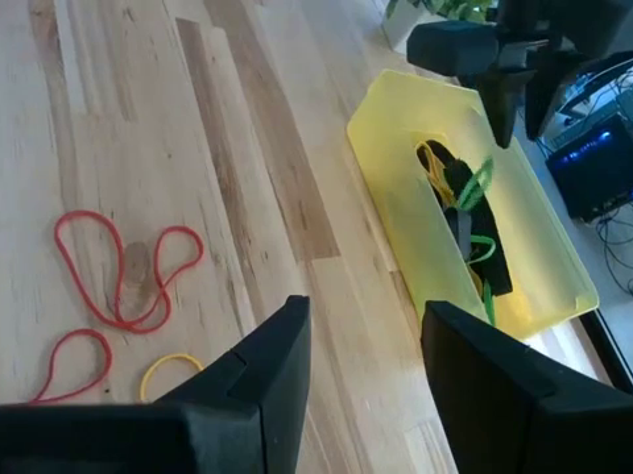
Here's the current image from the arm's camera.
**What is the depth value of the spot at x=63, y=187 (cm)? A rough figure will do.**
approx. 25 centimeters

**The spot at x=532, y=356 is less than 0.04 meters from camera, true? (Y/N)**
N

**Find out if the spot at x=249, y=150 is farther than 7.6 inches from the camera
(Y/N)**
Y

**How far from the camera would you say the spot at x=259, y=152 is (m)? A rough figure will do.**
approx. 0.34 meters

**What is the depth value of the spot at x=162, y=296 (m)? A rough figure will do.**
approx. 0.25 meters

